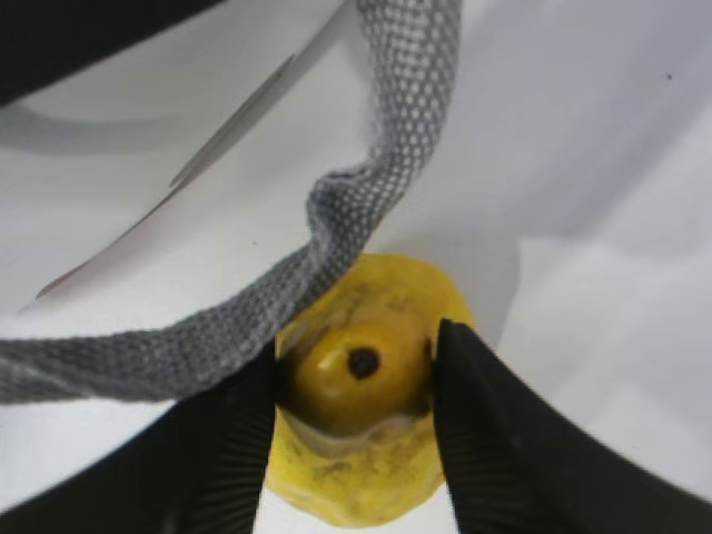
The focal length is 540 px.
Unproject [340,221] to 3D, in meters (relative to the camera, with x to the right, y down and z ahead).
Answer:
(-0.003, -0.005, 0.107)

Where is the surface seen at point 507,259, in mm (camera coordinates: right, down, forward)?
(50, 5, 185)

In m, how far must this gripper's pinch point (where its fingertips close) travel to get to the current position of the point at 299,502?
0.038

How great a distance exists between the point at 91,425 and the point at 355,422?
0.150 metres

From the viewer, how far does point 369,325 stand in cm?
10.5

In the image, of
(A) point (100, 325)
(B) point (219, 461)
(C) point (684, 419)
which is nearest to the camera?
(B) point (219, 461)

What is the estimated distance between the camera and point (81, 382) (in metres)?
0.089

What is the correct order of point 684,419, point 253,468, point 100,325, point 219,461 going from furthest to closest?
1. point 100,325
2. point 684,419
3. point 253,468
4. point 219,461

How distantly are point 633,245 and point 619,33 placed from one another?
71mm

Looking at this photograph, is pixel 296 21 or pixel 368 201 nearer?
pixel 368 201

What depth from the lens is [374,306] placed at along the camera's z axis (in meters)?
0.113

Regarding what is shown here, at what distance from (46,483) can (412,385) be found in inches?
7.00

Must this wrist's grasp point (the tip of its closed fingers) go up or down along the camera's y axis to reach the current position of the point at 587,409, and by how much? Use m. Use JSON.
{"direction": "down", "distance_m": 0.027}

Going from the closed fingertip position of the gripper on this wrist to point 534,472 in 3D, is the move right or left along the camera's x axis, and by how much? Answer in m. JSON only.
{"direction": "right", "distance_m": 0.023}

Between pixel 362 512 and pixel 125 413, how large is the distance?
12.0 cm

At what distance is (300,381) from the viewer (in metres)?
0.103

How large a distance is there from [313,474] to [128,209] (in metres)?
0.137

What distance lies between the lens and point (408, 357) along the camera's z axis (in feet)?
0.347

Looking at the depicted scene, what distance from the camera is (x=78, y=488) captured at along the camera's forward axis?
0.209 feet

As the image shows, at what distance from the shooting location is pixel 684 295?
0.172 meters

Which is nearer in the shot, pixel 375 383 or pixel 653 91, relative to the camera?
pixel 375 383

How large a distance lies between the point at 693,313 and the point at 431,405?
0.345ft

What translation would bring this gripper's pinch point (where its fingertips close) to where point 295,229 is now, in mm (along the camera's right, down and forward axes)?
(-22, -31, 76)

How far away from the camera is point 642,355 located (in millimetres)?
173

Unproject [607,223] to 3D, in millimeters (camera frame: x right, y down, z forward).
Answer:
(81, -8, 179)

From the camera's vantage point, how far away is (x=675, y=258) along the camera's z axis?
0.174m
